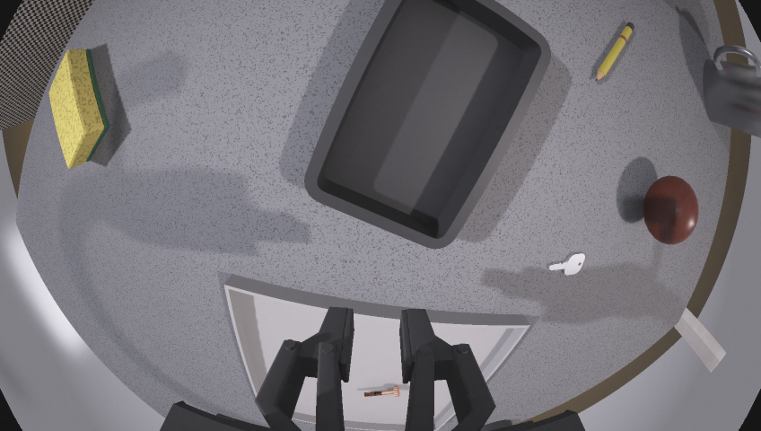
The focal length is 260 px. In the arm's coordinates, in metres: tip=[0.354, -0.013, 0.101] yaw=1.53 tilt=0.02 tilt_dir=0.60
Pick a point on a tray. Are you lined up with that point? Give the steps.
Tray: pixel (427, 116)
Spot straight below the gripper: (377, 245)
Error right in the image: about 0.028 m
Error up in the image: about 0.088 m
Image right, in the arm's axes = (cos(yaw), sin(yaw)) = (cos(1.53), sin(1.53)) = (0.041, 0.999)
Image up, in the arm's axes = (-sin(yaw), cos(yaw)) = (-0.999, 0.041)
Move = error right * image right + error up * image up = 0.028 * (0.041, 0.999) + 0.088 * (-0.999, 0.041) = (-0.087, 0.032) m
Goal = tip + move = (0.354, -0.013) + (-0.087, 0.032) = (0.267, 0.019) m
Distance to move = sqrt((-0.087)^2 + 0.032^2) = 0.093 m
Lined up (within 0.02 m)? 0.093 >= 0.02, so no
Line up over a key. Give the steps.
Key: pixel (570, 264)
Spot straight below the gripper: (377, 245)
Error right in the image: about 0.177 m
Error up in the image: about -0.023 m
Image right, in the arm's axes = (cos(yaw), sin(yaw)) = (cos(1.53), sin(1.53)) = (0.041, 0.999)
Image up, in the arm's axes = (-sin(yaw), cos(yaw)) = (-0.999, 0.041)
Move = error right * image right + error up * image up = 0.177 * (0.041, 0.999) + (-0.023) * (-0.999, 0.041) = (0.030, 0.176) m
Goal = tip + move = (0.354, -0.013) + (0.030, 0.176) = (0.384, 0.163) m
Distance to move = sqrt(0.030^2 + 0.176^2) = 0.179 m
Lined up before the move (within 0.02 m)? 0.179 >= 0.02, so no
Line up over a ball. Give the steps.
Ball: pixel (666, 210)
Spot straight below the gripper: (377, 245)
Error right in the image: about 0.251 m
Error up in the image: about 0.049 m
Image right, in the arm's axes = (cos(yaw), sin(yaw)) = (cos(1.53), sin(1.53)) = (0.041, 0.999)
Image up, in the arm's axes = (-sin(yaw), cos(yaw)) = (-0.999, 0.041)
Move = error right * image right + error up * image up = 0.251 * (0.041, 0.999) + 0.049 * (-0.999, 0.041) = (-0.039, 0.253) m
Goal = tip + move = (0.354, -0.013) + (-0.039, 0.253) = (0.315, 0.240) m
Distance to move = sqrt((-0.039)^2 + 0.253^2) = 0.256 m
Lined up before the move (within 0.02 m)? 0.256 >= 0.02, so no
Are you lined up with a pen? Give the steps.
Pen: pixel (615, 51)
Spot straight below the gripper: (377, 245)
Error right in the image: about 0.180 m
Error up in the image: about 0.165 m
Image right, in the arm's axes = (cos(yaw), sin(yaw)) = (cos(1.53), sin(1.53)) = (0.041, 0.999)
Image up, in the arm's axes = (-sin(yaw), cos(yaw)) = (-0.999, 0.041)
Move = error right * image right + error up * image up = 0.180 * (0.041, 0.999) + 0.165 * (-0.999, 0.041) = (-0.157, 0.187) m
Goal = tip + move = (0.354, -0.013) + (-0.157, 0.187) = (0.197, 0.174) m
Distance to move = sqrt((-0.157)^2 + 0.187^2) = 0.244 m
Lined up (within 0.02 m)? 0.244 >= 0.02, so no
